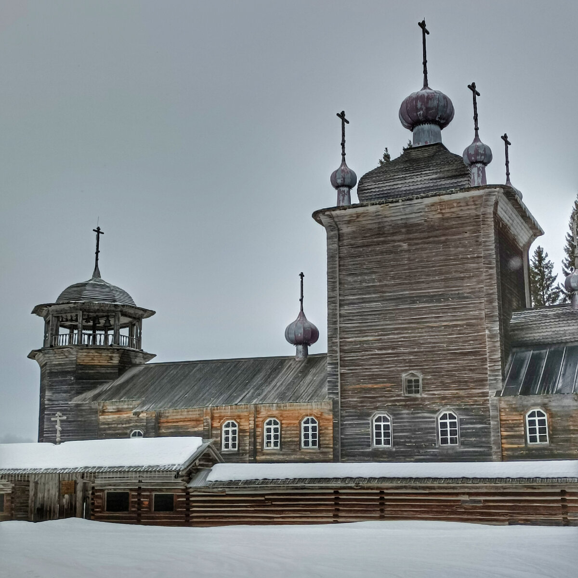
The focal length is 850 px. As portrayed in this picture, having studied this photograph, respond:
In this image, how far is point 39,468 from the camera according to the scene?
89.5 feet

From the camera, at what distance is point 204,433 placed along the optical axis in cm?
3155

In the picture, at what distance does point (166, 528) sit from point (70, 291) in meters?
15.6

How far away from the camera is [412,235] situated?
28.2 meters

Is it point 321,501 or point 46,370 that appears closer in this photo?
point 321,501

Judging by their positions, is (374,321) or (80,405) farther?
(80,405)

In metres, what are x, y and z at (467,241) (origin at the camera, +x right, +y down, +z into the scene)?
(5.77, -1.55, 27.44)

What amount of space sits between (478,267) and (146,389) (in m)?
14.5

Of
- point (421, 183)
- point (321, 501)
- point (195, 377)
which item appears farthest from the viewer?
point (195, 377)

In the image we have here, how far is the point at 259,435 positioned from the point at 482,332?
899 cm

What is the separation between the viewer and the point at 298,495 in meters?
24.3

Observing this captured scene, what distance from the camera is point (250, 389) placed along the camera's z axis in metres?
31.9

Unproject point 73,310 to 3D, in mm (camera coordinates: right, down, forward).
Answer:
(-9201, 915, 36312)

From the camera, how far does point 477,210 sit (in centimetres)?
2742

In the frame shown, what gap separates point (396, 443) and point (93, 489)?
31.7 ft

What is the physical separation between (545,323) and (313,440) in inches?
346

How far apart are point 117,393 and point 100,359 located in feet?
7.27

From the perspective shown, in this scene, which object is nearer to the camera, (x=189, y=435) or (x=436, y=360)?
(x=436, y=360)

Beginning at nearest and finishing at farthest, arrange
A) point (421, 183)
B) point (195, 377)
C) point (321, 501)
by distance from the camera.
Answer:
point (321, 501) < point (421, 183) < point (195, 377)

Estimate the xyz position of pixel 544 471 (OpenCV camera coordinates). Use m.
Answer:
(6.55, 4.68, 21.84)

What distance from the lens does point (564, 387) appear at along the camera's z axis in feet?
81.4

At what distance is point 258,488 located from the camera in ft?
80.6

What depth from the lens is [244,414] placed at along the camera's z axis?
30984 millimetres
